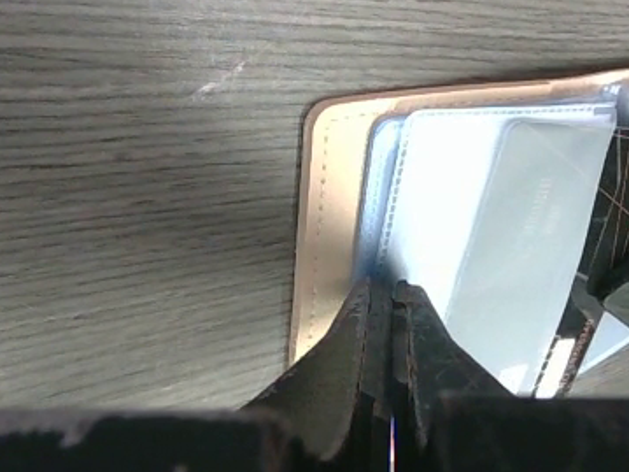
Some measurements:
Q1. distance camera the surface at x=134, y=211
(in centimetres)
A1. About 11.8 centimetres

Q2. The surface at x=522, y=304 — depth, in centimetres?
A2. About 17.9 centimetres

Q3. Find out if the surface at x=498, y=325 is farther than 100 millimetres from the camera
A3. Yes

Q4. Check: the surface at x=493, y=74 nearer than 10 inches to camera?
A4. Yes

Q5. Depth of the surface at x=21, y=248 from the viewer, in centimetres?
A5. About 11.1 centimetres

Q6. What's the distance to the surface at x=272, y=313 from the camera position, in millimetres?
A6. About 146 millimetres

